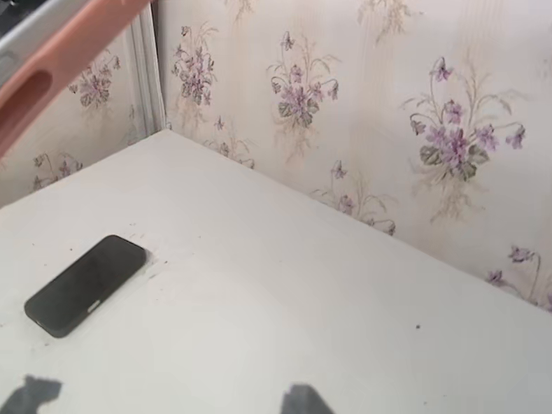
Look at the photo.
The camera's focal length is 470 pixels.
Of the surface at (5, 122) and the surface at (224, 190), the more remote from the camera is the surface at (224, 190).
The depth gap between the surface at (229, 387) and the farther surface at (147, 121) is 0.438 meters.
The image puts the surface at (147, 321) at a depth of 0.519 meters.
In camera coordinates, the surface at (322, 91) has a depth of 0.678 meters.
